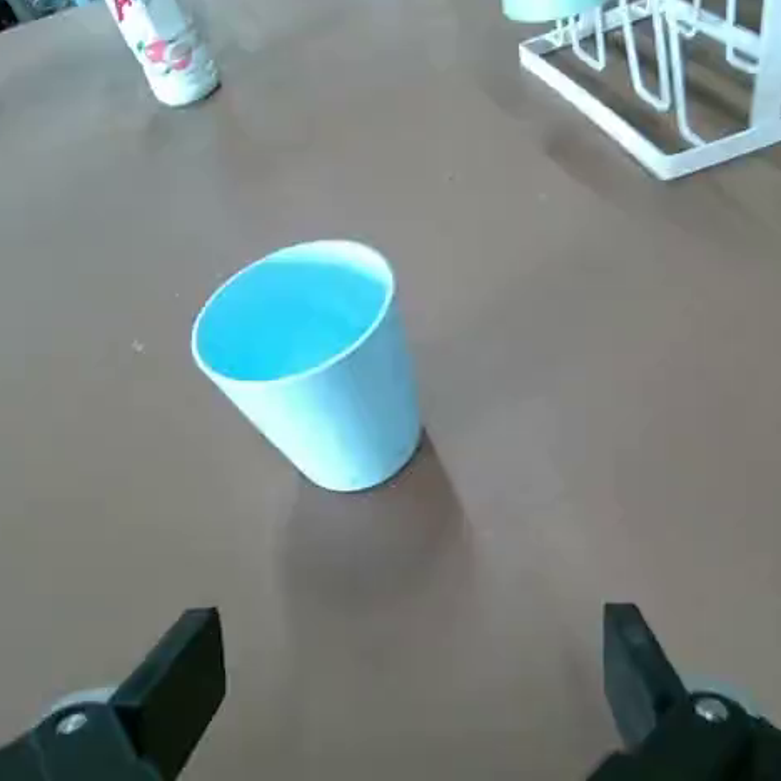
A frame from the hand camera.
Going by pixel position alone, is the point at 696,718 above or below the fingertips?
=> Below.
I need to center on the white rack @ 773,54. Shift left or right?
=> Right.
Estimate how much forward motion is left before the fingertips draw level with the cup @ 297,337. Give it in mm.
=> 127 mm.
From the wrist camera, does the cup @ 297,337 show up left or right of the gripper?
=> Left.
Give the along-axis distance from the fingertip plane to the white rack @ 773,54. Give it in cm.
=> 21.6 cm.
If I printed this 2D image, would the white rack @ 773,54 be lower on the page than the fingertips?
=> No.
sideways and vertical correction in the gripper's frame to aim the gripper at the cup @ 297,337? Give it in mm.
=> Left 58 mm / up 60 mm.
